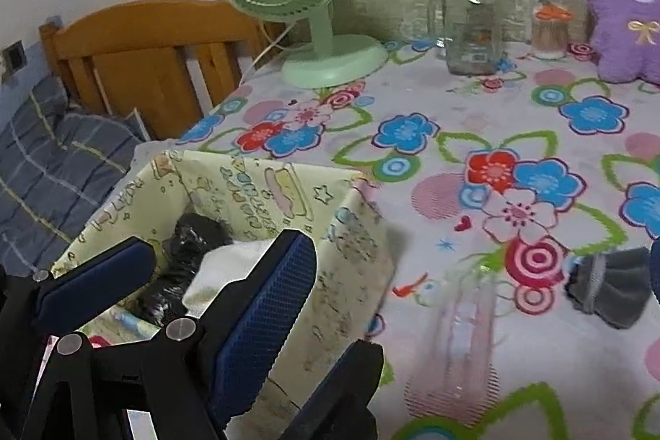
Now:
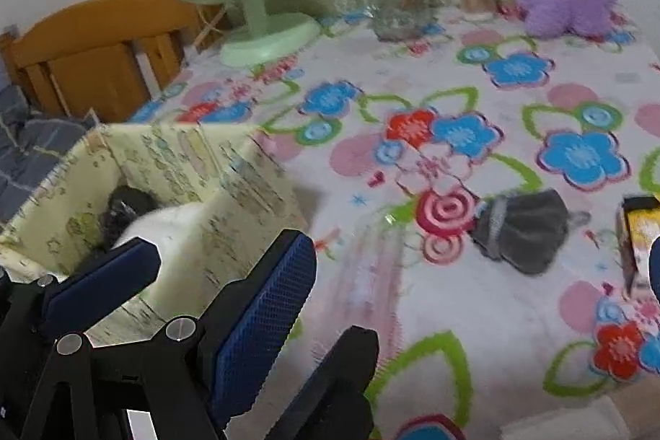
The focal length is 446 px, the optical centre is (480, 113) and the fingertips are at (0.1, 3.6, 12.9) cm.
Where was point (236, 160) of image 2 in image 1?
[338, 209]
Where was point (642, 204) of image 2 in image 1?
out of view
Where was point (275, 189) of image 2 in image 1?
[372, 236]
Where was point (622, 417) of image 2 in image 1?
out of view
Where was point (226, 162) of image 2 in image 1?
[321, 207]
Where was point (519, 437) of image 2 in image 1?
out of view
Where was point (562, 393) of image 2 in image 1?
out of view
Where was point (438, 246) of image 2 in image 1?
[530, 297]
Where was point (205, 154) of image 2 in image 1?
[294, 193]
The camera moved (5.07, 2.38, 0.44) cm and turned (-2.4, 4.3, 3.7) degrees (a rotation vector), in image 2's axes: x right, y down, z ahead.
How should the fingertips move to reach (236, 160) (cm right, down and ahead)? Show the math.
In image 1: (338, 209)
Lens distortion: too large to triangulate
Depth ≈ 23.7 cm
Right of the camera ≈ -14.6 cm
Down from the camera ≈ 2.8 cm
From the fingertips = (right, down, depth) − fingertips = (-14.6, 2.8, 23.7) − (0.1, 3.6, 12.9) = (-14.7, -0.8, 10.8) cm
If I closed now, would that point be between the fingertips? no
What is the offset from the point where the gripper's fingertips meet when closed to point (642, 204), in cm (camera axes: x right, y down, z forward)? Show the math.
In image 1: out of view, so can't triangulate
Depth ≈ 28.9 cm
Right of the camera ≈ 11.2 cm
Down from the camera ≈ 6.3 cm
From the fingertips = (right, down, depth) − fingertips = (11.2, 6.3, 28.9) − (0.1, 3.6, 12.9) = (11.1, 2.7, 16.0) cm
If I closed now, would that point be between the fingertips? no
